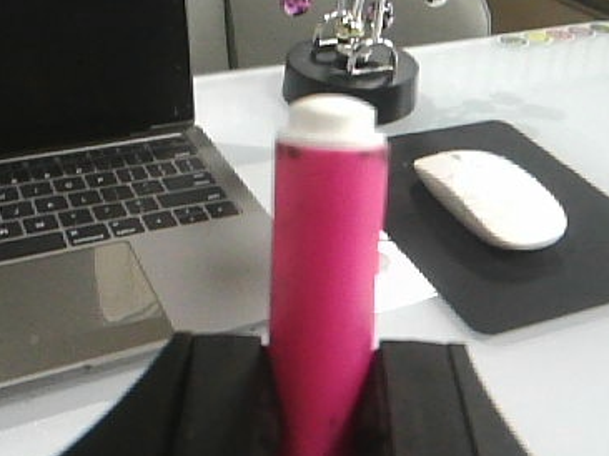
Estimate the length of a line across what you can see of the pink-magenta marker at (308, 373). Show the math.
Actual size ≈ 1.2 cm
Edges: (274, 372), (365, 375)
Apparent size = √((365 − 274)² + (375 − 372)²) = 91 px
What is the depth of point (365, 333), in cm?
10.7
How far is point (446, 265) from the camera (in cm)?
46.7
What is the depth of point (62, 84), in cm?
52.0
